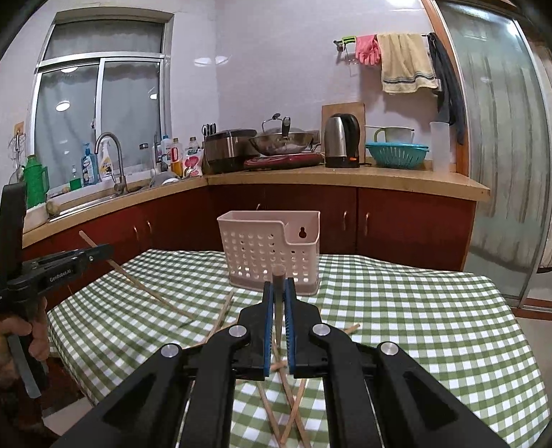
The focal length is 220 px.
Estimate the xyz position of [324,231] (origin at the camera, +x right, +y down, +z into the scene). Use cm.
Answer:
(16.6, 2.4, 73.7)

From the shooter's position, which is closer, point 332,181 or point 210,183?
point 332,181

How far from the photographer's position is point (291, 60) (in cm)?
114.1

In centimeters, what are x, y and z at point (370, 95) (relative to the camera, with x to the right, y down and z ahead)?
(50.4, -69.7, 95.8)

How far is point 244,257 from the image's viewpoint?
0.407m

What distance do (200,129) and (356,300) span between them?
167.6cm

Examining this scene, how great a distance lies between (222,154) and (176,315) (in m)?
0.929

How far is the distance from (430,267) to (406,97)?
0.865 meters

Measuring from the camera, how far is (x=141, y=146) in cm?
124.3

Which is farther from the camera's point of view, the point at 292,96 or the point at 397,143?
the point at 292,96

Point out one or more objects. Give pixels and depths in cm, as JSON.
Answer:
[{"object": "tap", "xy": [120, 161], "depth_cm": 101.2}, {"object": "basket", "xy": [269, 250], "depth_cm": 38.0}]

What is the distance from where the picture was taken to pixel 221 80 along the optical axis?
1.531 meters

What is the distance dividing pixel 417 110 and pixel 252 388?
4.079 feet

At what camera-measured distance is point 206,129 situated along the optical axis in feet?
4.160

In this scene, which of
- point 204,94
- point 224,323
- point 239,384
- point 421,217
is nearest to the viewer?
point 239,384

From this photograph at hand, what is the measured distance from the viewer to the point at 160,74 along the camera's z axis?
4.170 feet

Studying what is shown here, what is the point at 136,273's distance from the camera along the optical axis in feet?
1.672

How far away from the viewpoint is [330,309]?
1.131 ft
